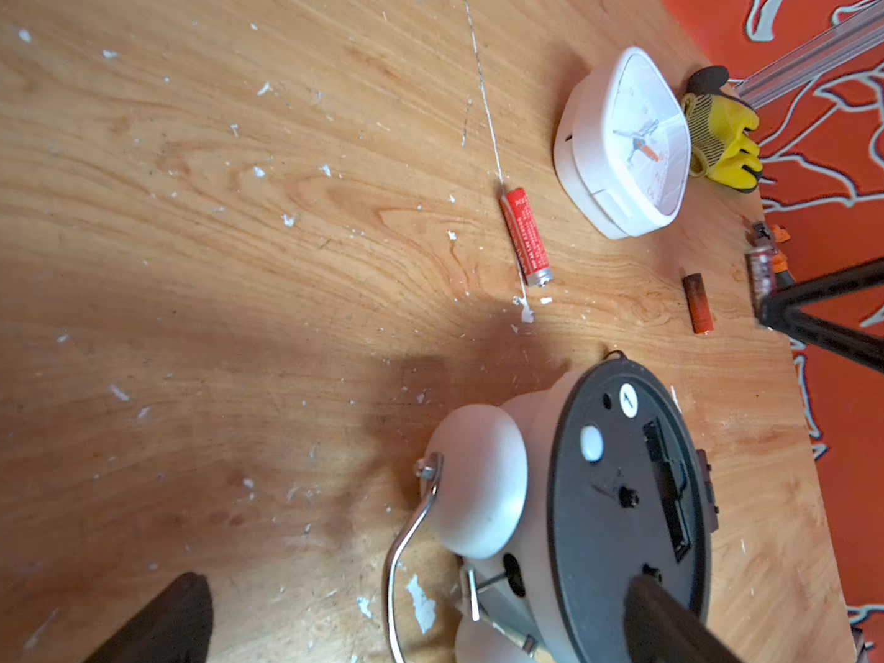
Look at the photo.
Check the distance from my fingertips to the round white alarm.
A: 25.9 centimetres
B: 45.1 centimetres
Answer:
A
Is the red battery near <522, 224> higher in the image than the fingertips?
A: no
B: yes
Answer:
B
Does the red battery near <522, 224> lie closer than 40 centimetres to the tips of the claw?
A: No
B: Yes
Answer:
B
